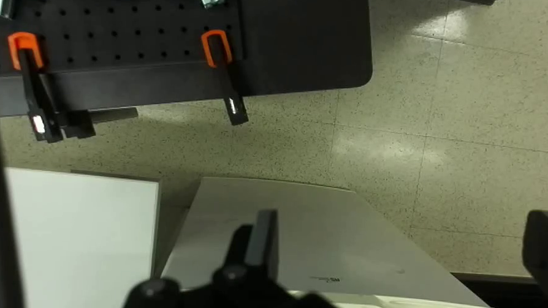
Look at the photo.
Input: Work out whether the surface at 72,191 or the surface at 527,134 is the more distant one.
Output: the surface at 527,134
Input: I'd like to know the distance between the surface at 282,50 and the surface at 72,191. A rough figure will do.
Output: 365 mm
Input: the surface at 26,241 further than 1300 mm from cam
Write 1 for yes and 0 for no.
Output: 0
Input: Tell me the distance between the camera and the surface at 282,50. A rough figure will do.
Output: 549 mm
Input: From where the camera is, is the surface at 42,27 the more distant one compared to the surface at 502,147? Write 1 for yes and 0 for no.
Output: 0
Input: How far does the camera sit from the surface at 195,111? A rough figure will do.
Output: 1292 mm
